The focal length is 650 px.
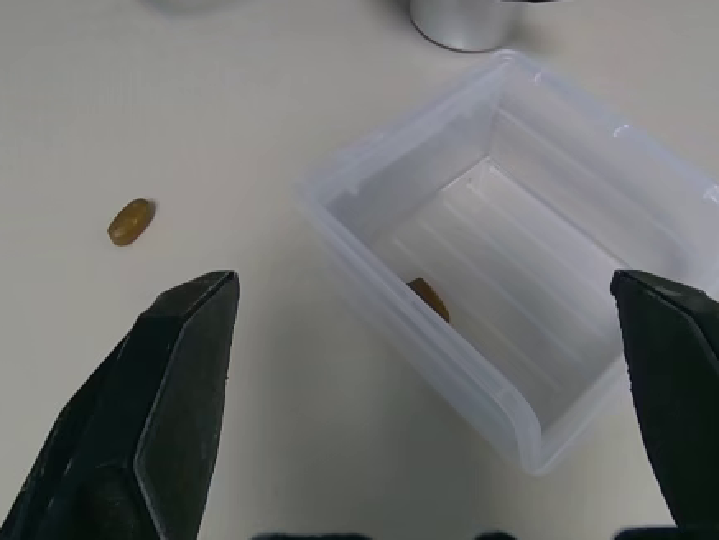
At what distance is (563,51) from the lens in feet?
0.978

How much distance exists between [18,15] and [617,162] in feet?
0.875

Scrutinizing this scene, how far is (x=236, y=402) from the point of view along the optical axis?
0.641 feet

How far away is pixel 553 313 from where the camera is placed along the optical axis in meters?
0.216

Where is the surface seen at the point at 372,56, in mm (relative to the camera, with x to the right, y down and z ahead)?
(6, -97, 292)

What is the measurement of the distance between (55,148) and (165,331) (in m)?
0.182

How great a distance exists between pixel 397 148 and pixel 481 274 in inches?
2.04

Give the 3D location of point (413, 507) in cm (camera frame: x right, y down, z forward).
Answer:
(1.5, 6.6, 18.0)

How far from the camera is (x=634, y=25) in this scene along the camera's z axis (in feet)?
1.022

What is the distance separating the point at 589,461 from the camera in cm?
18.9

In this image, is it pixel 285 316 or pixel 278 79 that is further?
pixel 278 79

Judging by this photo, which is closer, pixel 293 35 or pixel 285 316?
pixel 285 316

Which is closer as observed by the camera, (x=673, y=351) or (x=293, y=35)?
(x=673, y=351)

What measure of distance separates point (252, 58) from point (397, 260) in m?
0.125

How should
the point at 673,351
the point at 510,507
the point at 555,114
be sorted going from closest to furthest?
the point at 673,351
the point at 510,507
the point at 555,114

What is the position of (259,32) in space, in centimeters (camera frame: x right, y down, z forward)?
(-4.6, -11.0, 29.9)

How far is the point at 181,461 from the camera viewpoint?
0.094 meters

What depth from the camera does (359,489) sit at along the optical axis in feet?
0.597

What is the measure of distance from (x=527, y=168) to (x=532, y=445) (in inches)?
4.47

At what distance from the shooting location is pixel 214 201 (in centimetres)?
23.9

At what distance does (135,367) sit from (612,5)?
1.032ft

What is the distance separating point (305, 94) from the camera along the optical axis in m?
0.275

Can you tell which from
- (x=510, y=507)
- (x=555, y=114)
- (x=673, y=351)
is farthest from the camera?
(x=555, y=114)
